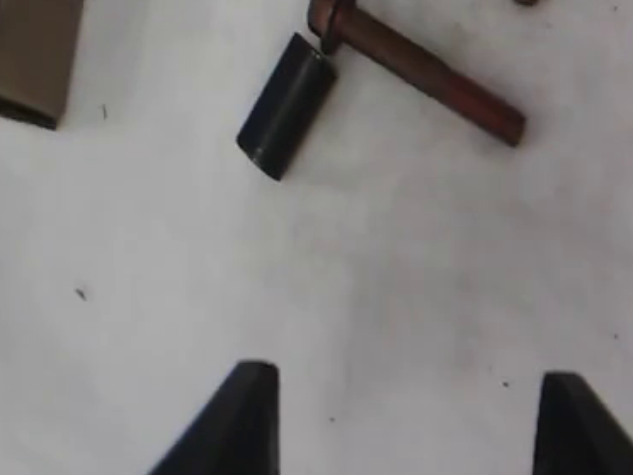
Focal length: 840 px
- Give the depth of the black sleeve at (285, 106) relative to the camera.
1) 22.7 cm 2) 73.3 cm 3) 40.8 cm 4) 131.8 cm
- 1
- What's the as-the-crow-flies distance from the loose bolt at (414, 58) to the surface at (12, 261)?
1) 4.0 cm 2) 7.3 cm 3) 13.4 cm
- 3
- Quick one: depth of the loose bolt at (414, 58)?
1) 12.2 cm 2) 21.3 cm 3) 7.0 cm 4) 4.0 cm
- 2
